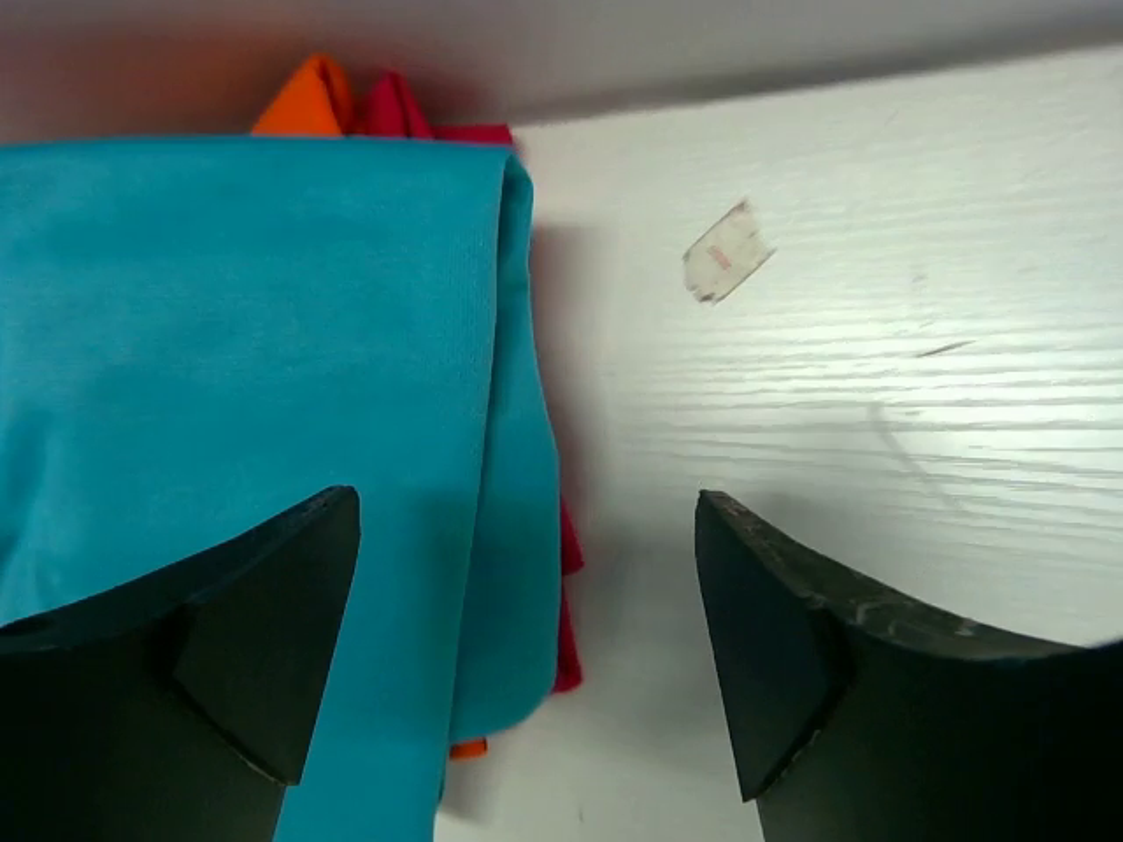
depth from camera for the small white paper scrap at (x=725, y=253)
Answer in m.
The small white paper scrap at (x=725, y=253) sits about 0.224 meters away.
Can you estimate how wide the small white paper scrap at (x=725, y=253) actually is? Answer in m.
Close to 0.020 meters.
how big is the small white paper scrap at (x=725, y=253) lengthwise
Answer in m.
Looks like 0.029 meters.
